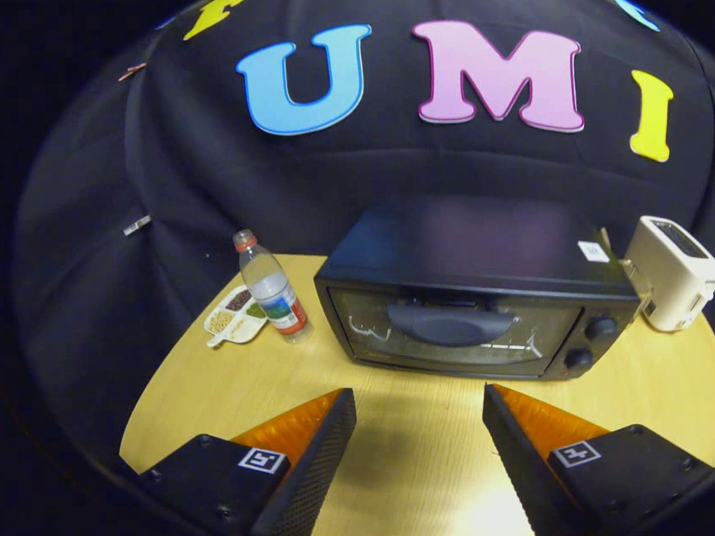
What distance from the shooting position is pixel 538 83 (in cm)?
33.7

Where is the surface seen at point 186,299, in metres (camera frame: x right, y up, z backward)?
(-0.711, -0.135, -0.946)

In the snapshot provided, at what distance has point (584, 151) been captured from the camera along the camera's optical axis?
1.328ft

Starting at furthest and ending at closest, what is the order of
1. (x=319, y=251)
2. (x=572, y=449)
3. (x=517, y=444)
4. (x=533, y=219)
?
(x=319, y=251)
(x=533, y=219)
(x=517, y=444)
(x=572, y=449)

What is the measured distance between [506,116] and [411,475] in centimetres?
72.2

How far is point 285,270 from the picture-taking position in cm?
63.0

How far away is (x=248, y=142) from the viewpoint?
64.2 cm

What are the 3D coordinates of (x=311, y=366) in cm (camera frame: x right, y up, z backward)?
(-7.7, -16.7, -38.8)

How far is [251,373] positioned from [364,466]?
0.788 ft

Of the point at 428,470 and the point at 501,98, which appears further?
the point at 501,98

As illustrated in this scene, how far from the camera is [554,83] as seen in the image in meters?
0.318

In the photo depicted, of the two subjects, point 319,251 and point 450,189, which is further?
point 319,251

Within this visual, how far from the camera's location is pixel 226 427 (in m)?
0.305

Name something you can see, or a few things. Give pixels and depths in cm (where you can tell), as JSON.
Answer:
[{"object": "black toaster oven", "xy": [464, 302], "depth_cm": 21.7}, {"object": "white pop-up toaster", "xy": [672, 272]}, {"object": "round wooden table", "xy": [413, 472], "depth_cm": 22.1}, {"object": "clear water bottle", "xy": [275, 289]}]

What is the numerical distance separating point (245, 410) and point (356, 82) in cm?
73.1

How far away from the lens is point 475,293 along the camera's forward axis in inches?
8.20

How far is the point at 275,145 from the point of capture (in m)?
0.627

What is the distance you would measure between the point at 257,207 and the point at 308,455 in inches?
31.58
